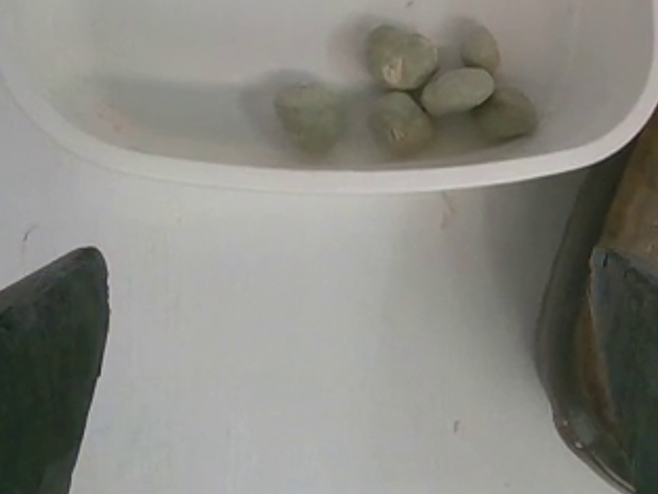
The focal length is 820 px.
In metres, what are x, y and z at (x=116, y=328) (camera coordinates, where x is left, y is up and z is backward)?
(0.091, -0.034, -0.361)

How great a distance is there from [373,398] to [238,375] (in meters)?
0.062

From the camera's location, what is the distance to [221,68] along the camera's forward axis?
37.6 cm

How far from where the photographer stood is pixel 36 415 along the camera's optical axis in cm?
12.2

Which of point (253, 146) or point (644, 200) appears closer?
point (644, 200)

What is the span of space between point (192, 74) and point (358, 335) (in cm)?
14.2

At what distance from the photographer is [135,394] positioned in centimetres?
36.0

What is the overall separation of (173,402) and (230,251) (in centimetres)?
6.9

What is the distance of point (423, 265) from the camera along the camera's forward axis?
0.390 metres

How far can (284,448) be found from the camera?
371 mm

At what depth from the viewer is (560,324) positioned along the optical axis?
340 mm

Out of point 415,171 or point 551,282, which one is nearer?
point 415,171

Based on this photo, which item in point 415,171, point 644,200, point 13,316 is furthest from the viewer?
point 644,200

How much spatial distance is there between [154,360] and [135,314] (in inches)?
0.85

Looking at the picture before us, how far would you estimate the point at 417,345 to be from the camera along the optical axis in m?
0.386

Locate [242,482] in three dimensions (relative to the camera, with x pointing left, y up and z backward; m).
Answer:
(0.037, -0.101, -0.367)

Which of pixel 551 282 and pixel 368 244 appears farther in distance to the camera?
pixel 368 244

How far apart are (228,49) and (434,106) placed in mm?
99

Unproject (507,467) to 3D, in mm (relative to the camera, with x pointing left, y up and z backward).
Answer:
(-84, -102, -390)

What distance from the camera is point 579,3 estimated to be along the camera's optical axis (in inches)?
15.22

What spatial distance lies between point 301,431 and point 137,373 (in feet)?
0.250

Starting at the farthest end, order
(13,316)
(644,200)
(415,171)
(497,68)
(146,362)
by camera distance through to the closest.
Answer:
(497,68)
(146,362)
(644,200)
(415,171)
(13,316)

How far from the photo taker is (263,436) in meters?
0.370
